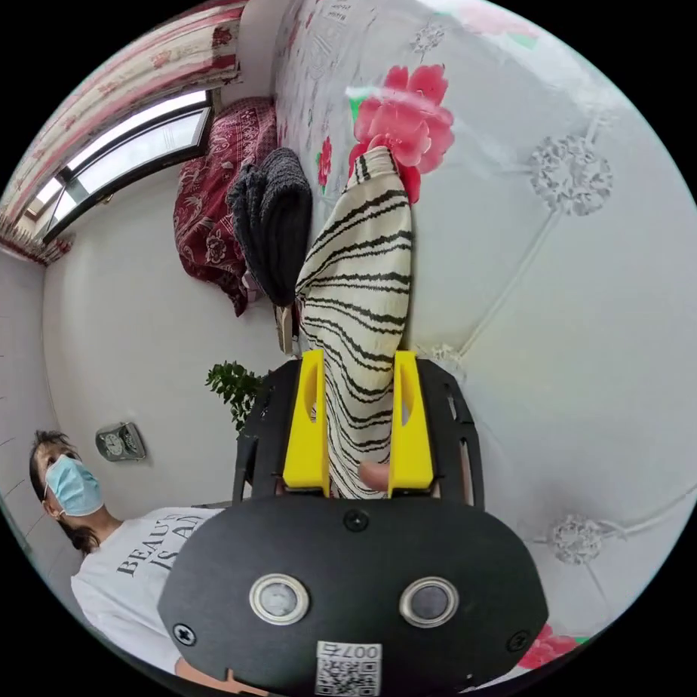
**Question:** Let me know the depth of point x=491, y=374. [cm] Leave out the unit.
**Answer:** 6.8

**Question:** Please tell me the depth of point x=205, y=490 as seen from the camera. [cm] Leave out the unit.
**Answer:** 97.7

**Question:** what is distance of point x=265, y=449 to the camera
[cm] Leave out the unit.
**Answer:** 6.6

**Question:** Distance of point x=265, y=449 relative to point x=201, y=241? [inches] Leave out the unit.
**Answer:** 41.8

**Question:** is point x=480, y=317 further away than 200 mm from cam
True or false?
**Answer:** false

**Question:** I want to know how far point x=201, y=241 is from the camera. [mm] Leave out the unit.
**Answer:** 748

